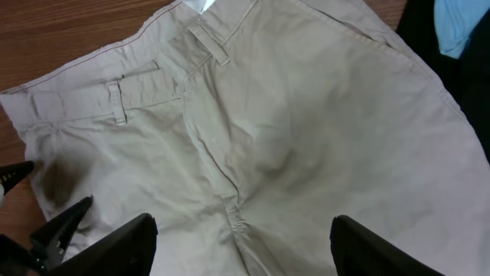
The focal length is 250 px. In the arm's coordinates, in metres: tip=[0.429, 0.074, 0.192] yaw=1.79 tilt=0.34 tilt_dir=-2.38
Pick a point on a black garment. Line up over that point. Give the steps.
Black garment: pixel (452, 69)
Going straight down, the gripper lands at: (274, 143)
Offset right in the image: about 0.164 m
Offset up in the image: about 0.079 m
Image right, in the arm's axes = (cos(yaw), sin(yaw)) = (cos(1.79), sin(1.79)) = (-0.217, 0.976)
Image up, in the arm's axes = (-sin(yaw), cos(yaw)) = (-0.976, -0.217)
Move = offset right * image right + offset up * image up = 0.164 * (-0.217, 0.976) + 0.079 * (-0.976, -0.217) = (-0.113, 0.143) m
Goal = tip + move = (0.429, 0.074) + (-0.113, 0.143) = (0.316, 0.217) m
Distance to move = sqrt((-0.113)^2 + 0.143^2) = 0.182 m
Lined up before moving (within 0.02 m)? 0.182 >= 0.02, so no
